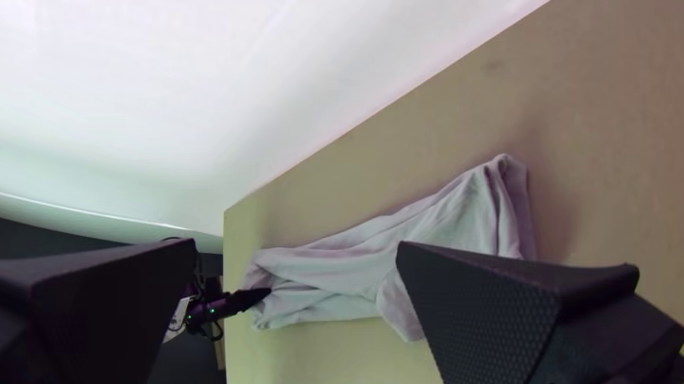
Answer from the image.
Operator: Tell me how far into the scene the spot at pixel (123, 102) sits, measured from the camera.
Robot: The z-distance from the camera to the spot at pixel (123, 102) is 18.2 inches.
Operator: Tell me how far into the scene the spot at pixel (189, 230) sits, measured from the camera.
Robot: The z-distance from the camera to the spot at pixel (189, 230) is 51.5 inches.
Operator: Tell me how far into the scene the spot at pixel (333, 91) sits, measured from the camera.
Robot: The z-distance from the camera to the spot at pixel (333, 91) is 20.7 inches.
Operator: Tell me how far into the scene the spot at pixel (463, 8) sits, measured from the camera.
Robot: The z-distance from the camera to the spot at pixel (463, 8) is 14.5 inches.
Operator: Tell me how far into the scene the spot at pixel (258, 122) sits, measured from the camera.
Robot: The z-distance from the camera to the spot at pixel (258, 122) is 23.1 inches.
